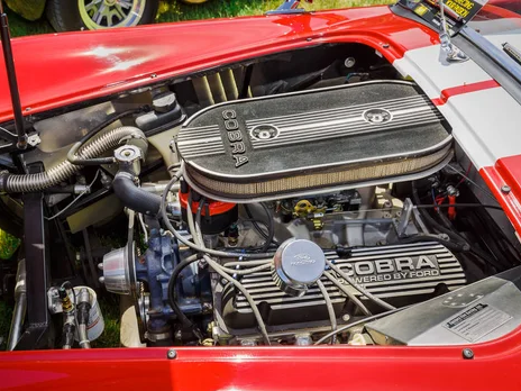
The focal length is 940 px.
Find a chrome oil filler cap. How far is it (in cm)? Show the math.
Pixel: (298, 265)
Endpoints: (283, 291), (311, 242)
Size in the image = √((311 − 283)² + (291 − 242)²) = 56 px
Physical size ≈ 9.7 cm
Depth = focal length × physical size ÷ size in the image = 940 × 9.7 ÷ 56 = 162.8 cm
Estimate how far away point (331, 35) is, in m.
2.074
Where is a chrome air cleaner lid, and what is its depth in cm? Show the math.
Pixel: (312, 142)
Endpoints: (180, 155), (445, 126)
Size in the image = √((445 − 180)² + (155 − 126)²) = 267 px
Physical size ≈ 48.9 cm
Depth = focal length × physical size ÷ size in the image = 940 × 48.9 ÷ 267 = 172.2 cm
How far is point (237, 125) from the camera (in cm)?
175.6
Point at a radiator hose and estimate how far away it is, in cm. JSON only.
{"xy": [55, 170], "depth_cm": 193.9}
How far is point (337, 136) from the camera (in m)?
1.724
